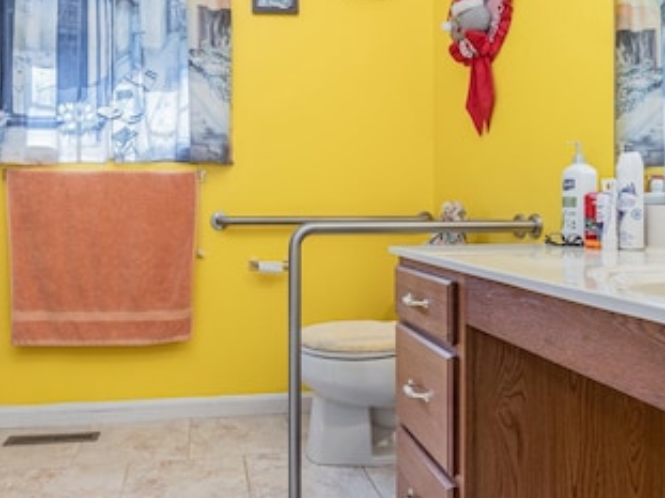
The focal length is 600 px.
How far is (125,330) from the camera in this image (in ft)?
7.33

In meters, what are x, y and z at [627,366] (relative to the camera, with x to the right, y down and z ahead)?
(0.32, 0.13, 0.68)

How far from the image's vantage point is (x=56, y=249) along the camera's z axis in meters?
2.17

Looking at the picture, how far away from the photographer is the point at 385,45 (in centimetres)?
244

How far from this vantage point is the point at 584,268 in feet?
3.31

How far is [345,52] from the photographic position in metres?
2.40

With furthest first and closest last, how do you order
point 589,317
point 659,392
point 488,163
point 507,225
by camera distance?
point 488,163
point 507,225
point 589,317
point 659,392

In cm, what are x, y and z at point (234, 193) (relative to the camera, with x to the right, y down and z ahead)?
(-40, -23, 235)

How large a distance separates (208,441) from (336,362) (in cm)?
66

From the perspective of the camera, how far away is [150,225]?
2226mm

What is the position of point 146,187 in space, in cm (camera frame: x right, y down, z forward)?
(-71, -24, 221)

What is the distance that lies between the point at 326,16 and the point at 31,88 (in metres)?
1.17

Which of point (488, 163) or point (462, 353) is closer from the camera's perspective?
point (462, 353)

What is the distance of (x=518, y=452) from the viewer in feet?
3.69

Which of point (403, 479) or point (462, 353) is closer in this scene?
point (462, 353)

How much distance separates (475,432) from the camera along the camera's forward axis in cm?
110

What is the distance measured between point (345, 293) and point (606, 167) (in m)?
1.23

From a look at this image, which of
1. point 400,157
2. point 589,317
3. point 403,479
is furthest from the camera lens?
point 400,157

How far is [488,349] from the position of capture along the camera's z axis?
1099mm

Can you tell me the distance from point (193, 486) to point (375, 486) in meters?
0.54

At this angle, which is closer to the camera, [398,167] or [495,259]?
[495,259]

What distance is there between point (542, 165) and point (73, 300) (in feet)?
5.56

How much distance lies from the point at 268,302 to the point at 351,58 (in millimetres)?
1050
